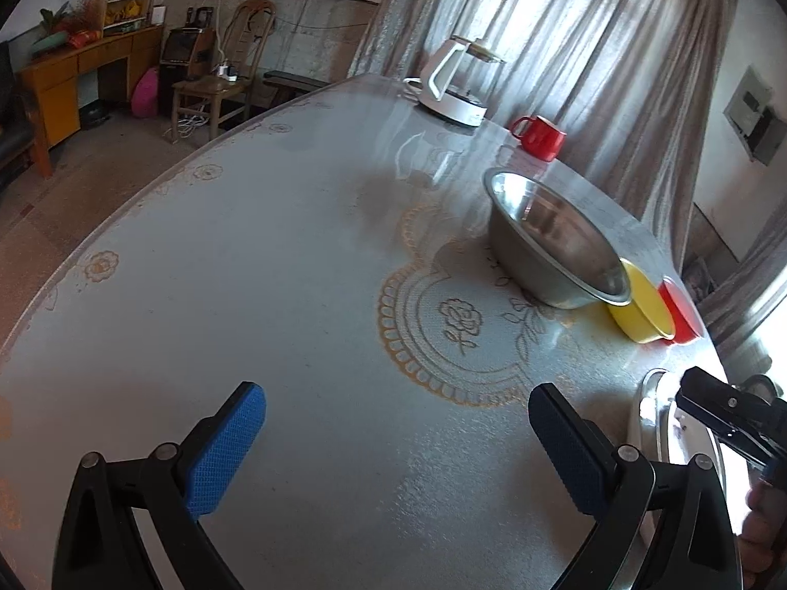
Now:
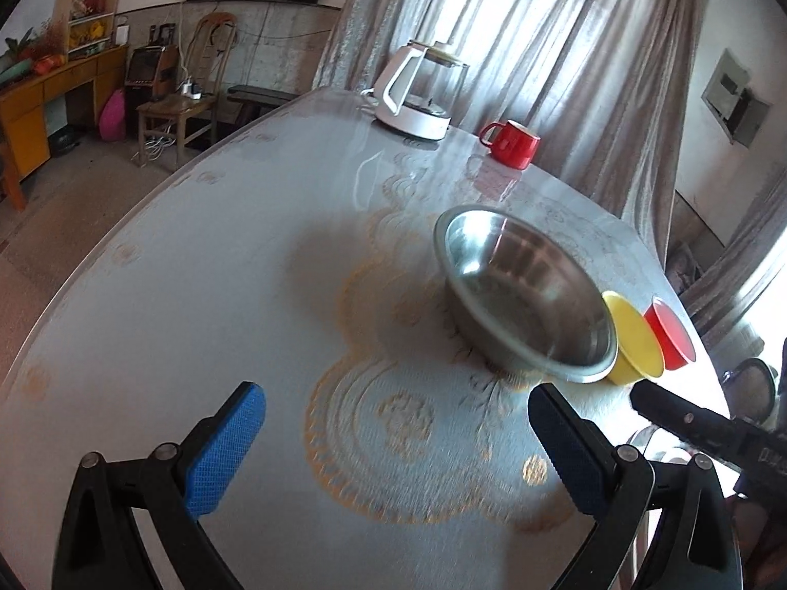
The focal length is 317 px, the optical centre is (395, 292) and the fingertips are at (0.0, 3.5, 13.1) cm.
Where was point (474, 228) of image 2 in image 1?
[511, 188]
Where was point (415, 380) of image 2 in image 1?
[465, 291]
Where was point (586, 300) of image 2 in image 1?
[603, 256]
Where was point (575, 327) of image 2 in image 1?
[593, 275]
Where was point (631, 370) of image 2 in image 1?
[646, 324]
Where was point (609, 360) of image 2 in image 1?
[626, 296]
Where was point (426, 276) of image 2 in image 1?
[470, 223]
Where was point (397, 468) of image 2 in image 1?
[455, 353]
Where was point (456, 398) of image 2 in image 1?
[499, 311]
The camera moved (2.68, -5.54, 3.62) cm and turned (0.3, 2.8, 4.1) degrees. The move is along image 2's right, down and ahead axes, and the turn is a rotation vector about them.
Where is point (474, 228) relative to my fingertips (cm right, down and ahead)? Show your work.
In image 1: (511, 188)
Lens distortion: too large to triangulate
Depth ≈ 25.2 cm
Right of the camera ≈ 6.5 cm
Down from the camera ≈ -5.3 cm
From the fingertips = (right, down, depth) - fingertips = (6.5, -5.3, 25.2) - (0.0, 3.5, 13.1) = (6.5, -8.8, 12.1) cm
Would closing now pinch that exact spot? no
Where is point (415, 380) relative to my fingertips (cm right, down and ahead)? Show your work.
In image 1: (465, 291)
Lens distortion: small
With the camera's turn undone = (465, 291) rotated by (-0.3, -2.8, -4.1) degrees = (449, 288)
Disparity in y = 288 - 380 = -92 px
Pixels from centre = 288 - 292 = -4 px
Depth = (focal length · move down - pixels from centre · move ahead) / disparity = (317 · (-5.54) - (-4) · 3.62) / (-92) = (-1756.18 - (-14.48)) / (-92) = -1741.7 / (-92) = 18.9 cm
Right of the camera ≈ 1.2 cm
Down from the camera ≈ 5.5 cm
From the fingertips = (right, down, depth) - fingertips = (1.2, 5.5, 18.9) - (0.0, 3.5, 13.1) = (1.2, 2.0, 5.8) cm
Would closing now pinch that exact spot? no
